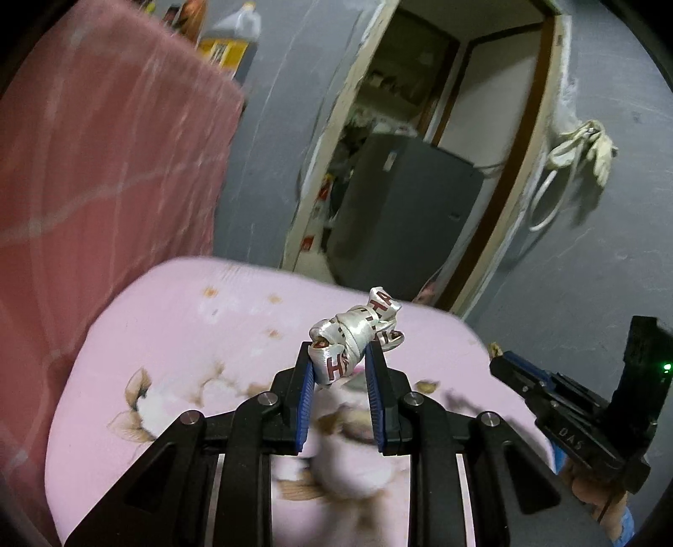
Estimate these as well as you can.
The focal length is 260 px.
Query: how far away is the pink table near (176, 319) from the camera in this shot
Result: about 19 centimetres
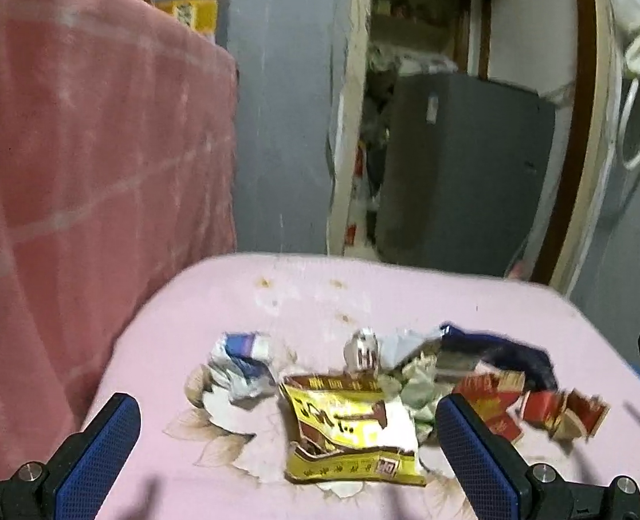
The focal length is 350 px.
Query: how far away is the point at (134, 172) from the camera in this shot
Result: about 23 centimetres
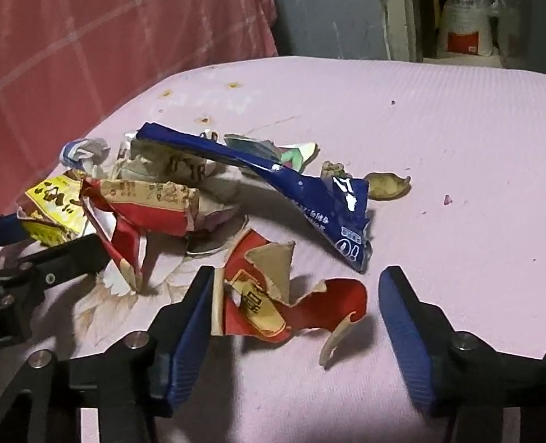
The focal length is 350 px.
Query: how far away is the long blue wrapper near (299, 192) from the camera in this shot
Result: about 12 centimetres
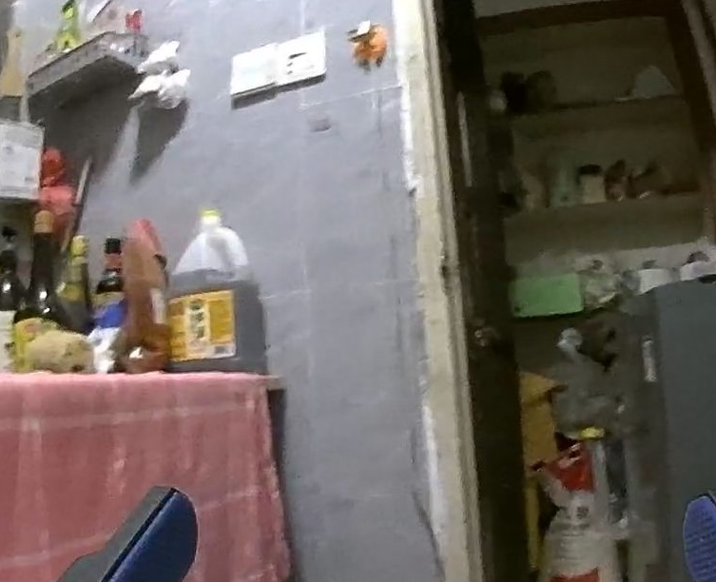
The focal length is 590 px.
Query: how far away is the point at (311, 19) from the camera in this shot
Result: about 92 centimetres
